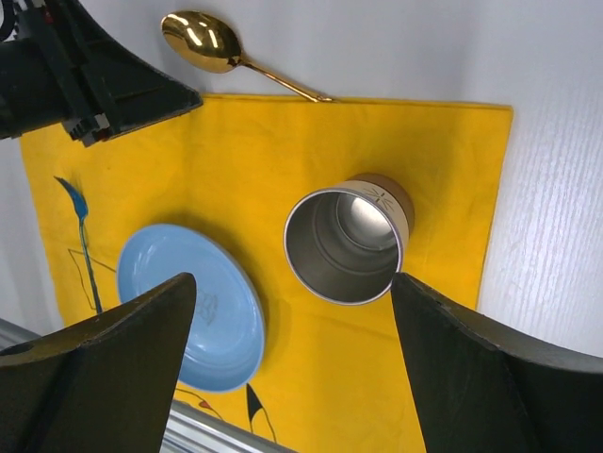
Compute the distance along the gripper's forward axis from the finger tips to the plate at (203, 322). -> 10.9 centimetres
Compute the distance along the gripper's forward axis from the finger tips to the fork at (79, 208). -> 23.4 centimetres
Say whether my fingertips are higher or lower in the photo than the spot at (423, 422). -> higher
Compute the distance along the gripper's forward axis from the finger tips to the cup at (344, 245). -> 10.4 centimetres
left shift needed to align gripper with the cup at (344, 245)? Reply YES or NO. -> NO
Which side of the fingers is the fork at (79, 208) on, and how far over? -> left by 27.2 centimetres
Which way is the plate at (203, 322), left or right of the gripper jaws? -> left
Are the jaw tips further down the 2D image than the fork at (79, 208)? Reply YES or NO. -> YES
